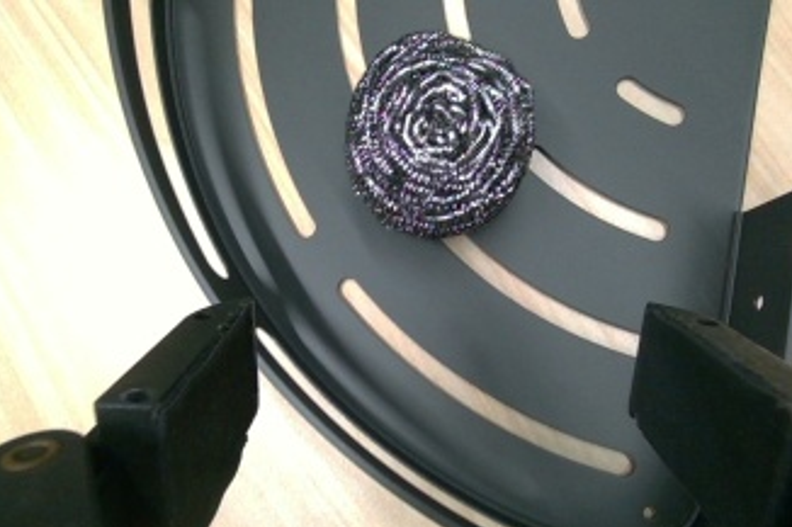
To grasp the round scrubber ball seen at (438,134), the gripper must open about 6cm.
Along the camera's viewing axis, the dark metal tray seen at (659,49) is 19cm out.
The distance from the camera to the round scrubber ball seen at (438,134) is 15cm.
